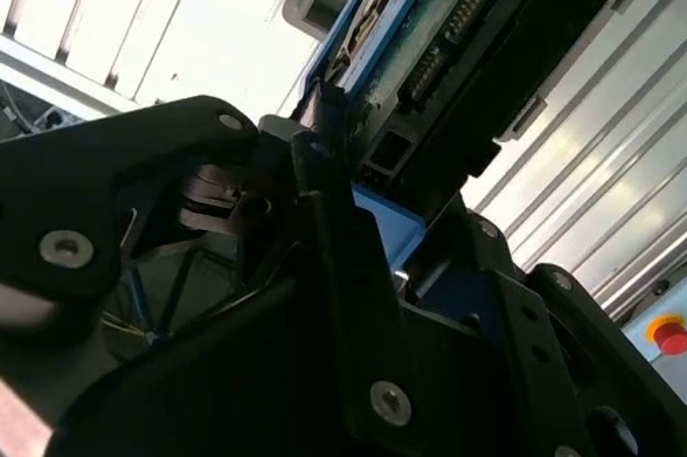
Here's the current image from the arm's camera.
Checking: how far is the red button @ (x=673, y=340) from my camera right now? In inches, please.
Approx. 18.8 in
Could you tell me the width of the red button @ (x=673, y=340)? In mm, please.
Approx. 29 mm
